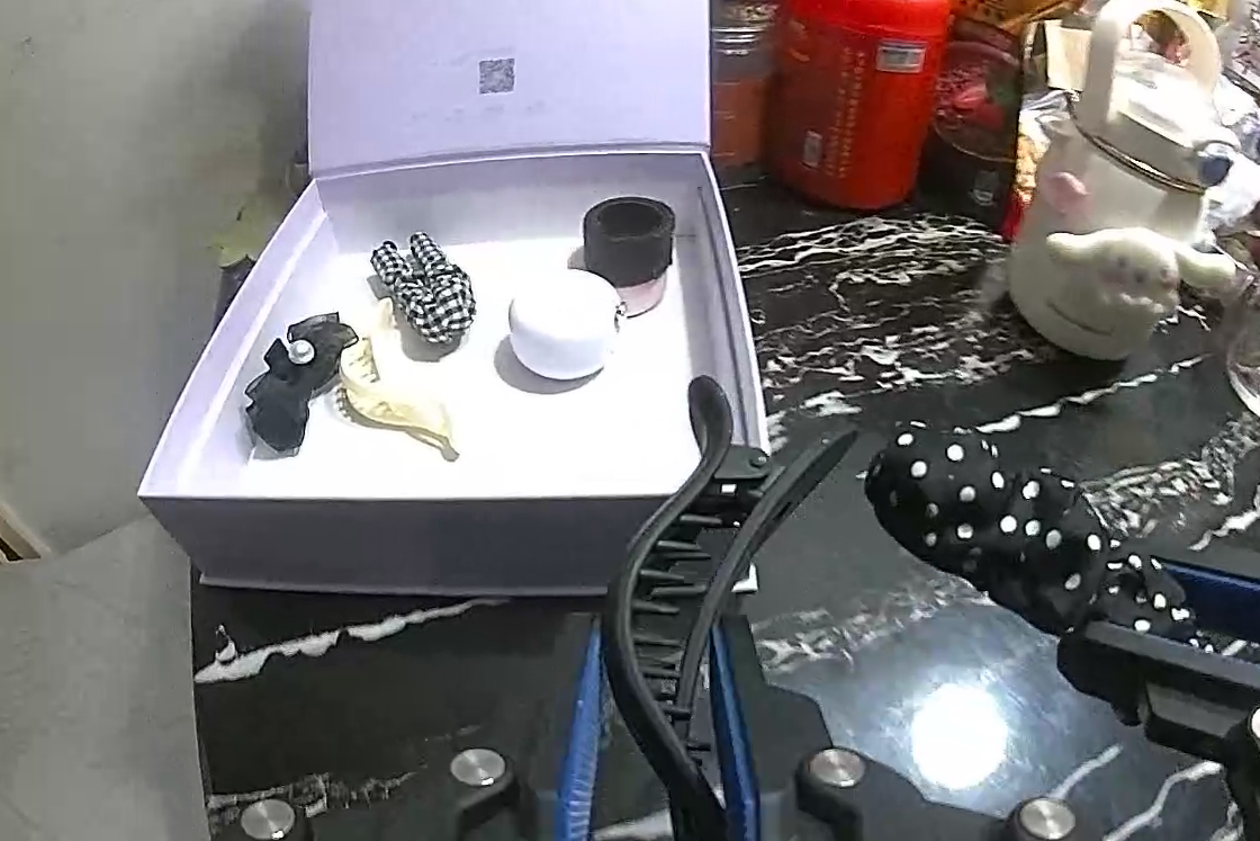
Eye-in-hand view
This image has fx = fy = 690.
**The white box at pixel column 456, row 517 vs the black bow clip at pixel column 293, row 387, which is nearer the lens?**
the white box

**how wide the short black cylinder at pixel column 630, row 235 is?**
41 mm

**What distance separates the white box at pixel column 456, row 517 from the checked scrunchie at pixel column 428, row 286?**
164 mm

**how far is the round white case at pixel column 563, row 337 from the short black cylinder at pixel column 630, row 235 in real life**
58 mm

**What distance separates the cream leaf-shaped clip at pixel column 399, row 399 from the white figurine bottle at pixel column 1119, row 224?**
336 mm

